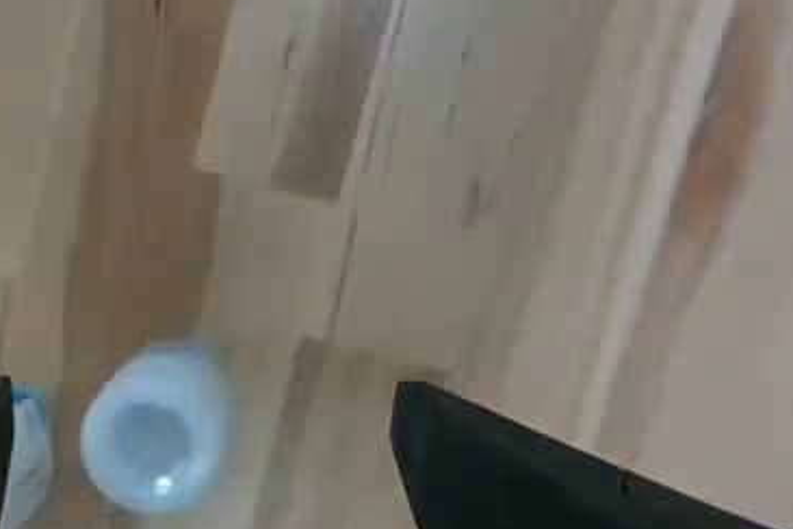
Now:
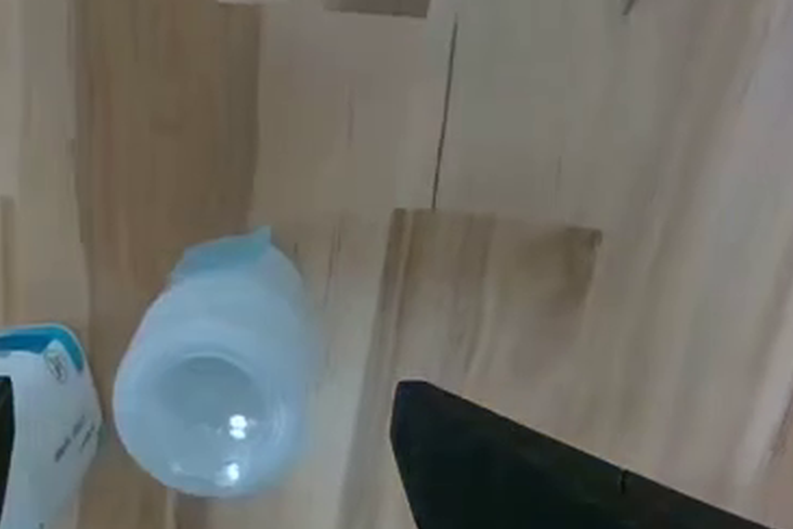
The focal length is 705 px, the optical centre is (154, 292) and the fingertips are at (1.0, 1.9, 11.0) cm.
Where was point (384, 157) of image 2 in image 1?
[298, 297]
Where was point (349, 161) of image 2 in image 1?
[273, 296]
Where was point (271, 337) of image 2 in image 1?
[206, 405]
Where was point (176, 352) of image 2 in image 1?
[139, 399]
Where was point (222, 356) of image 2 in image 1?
[171, 408]
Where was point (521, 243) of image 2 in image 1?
[392, 371]
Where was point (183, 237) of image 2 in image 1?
[145, 334]
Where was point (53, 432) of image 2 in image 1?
[23, 461]
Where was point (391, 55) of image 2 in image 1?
[309, 226]
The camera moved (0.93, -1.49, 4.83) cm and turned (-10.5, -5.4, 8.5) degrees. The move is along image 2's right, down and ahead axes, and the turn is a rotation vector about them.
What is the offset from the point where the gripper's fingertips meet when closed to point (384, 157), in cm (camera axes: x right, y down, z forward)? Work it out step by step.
Same point in image 1: (298, 297)
Lens distortion: small
Corrected for the turn = (298, 297) rotated by (10.5, 5.4, -8.5) degrees = (361, 138)
Shift in x = 361 - 384 = -23 px
Pixels from centre = 361 - 154 = 207 px
Depth = (focal length * move right - pixels from centre * move ahead) / shift = (705 * 0.93 - 207 * 4.83) / (-23) = (655.65 - 999.81) / (-23) = -344.16 / (-23) = 15.0 cm
Right of the camera = (x - centre x) * depth / focal length = (384 - 154) * 15.0 / 705 = 4.9 cm
Down from the camera = (y - centre y) * depth / focal length = (157 - 292) * 15.0 / 705 = -2.9 cm
Offset = (right, down, depth) - fingertips = (4.9, -2.9, 15.0) - (1.0, 1.9, 11.0) = (3.9, -4.8, 4.0) cm
Between the fingers? no
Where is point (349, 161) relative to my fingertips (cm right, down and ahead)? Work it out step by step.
Same point in image 1: (273, 296)
Lens distortion: small
Corrected for the turn = (273, 296) rotated by (10.5, 5.4, -8.5) degrees = (335, 141)
Shift in y = 141 - 161 = -20 px
Pixels from centre = 141 - 292 = -151 px
Depth = (focal length * move down - pixels from centre * move ahead) / shift = (705 * (-1.49) - (-151) * 4.83) / (-20) = (-1050.45 - (-729.33)) / (-20) = -321.12 / (-20) = 16.1 cm
Right of the camera = (x - centre x) * depth / focal length = (349 - 154) * 16.1 / 705 = 4.5 cm
Down from the camera = (y - centre y) * depth / focal length = (161 - 292) * 16.1 / 705 = -3.0 cm
Offset = (right, down, depth) - fingertips = (4.5, -3.0, 16.1) - (1.0, 1.9, 11.0) = (3.5, -4.9, 5.1) cm
Between the fingers? no
